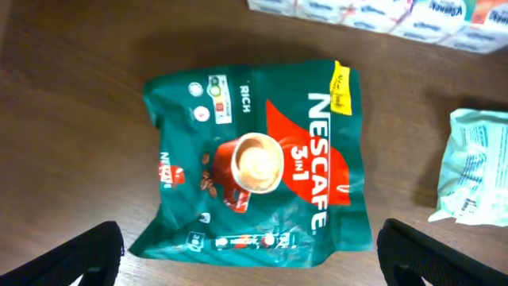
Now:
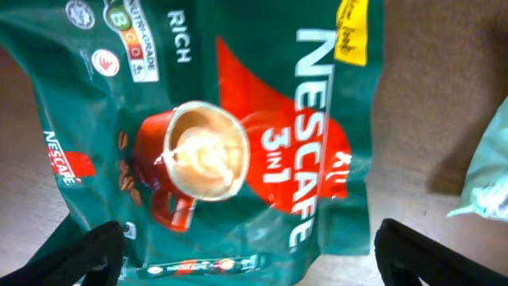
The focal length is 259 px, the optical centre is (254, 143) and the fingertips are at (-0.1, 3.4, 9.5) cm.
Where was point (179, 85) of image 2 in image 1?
[242, 125]
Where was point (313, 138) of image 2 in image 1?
[321, 154]
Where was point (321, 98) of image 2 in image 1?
[324, 131]
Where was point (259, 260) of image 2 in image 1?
[291, 239]
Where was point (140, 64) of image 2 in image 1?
[221, 114]
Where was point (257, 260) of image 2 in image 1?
[290, 239]
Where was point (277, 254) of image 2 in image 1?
[303, 234]
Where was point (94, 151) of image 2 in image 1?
[186, 166]
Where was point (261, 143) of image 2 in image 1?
[290, 155]
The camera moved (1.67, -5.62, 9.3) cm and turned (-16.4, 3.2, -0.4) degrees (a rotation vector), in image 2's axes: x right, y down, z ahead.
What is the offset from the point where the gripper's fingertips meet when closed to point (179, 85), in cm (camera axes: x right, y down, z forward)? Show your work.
Same point in image 1: (242, 125)
Lens distortion: small
With the camera's turn undone = (242, 125) rotated by (16.4, -3.2, 0.4) degrees = (227, 46)
Parallax in x = 227 - 179 = 48 px
Pixels from centre = 227 - 254 = -27 px
Depth = (focal length * move right - pixels from centre * move ahead) / parallax = (259 * 1.67 - (-27) * 9.3) / 48 = (432.53 - (-251.1)) / 48 = 683.63 / 48 = 14.2 cm
Right of the camera = (x - centre x) * depth / focal length = (179 - 254) * 14.2 / 259 = -4.1 cm
Down from the camera = (y - centre y) * depth / focal length = (85 - 143) * 14.2 / 259 = -3.2 cm
From the fingertips = (right, down, depth) - fingertips = (-4.1, -3.2, 14.2) - (-0.1, 3.4, 9.5) = (-4.0, -6.6, 4.7) cm
Between the fingers? no
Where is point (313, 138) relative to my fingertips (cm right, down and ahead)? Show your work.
Same point in image 1: (321, 154)
Lens distortion: small
With the camera's turn undone = (321, 154) rotated by (16.4, -3.2, 0.4) degrees = (308, 79)
Parallax in y = 79 - 138 = -59 px
Pixels from centre = 79 - 143 = -64 px
Depth = (focal length * move down - pixels from centre * move ahead) / parallax = (259 * (-5.62) - (-64) * 9.3) / (-59) = (-1455.58 - (-595.2)) / (-59) = -860.38 / (-59) = 14.6 cm
Right of the camera = (x - centre x) * depth / focal length = (313 - 254) * 14.6 / 259 = 3.3 cm
Down from the camera = (y - centre y) * depth / focal length = (138 - 143) * 14.6 / 259 = -0.3 cm
From the fingertips = (right, down, depth) - fingertips = (3.3, -0.3, 14.6) - (-0.1, 3.4, 9.5) = (3.4, -3.7, 5.1) cm
Between the fingers? no
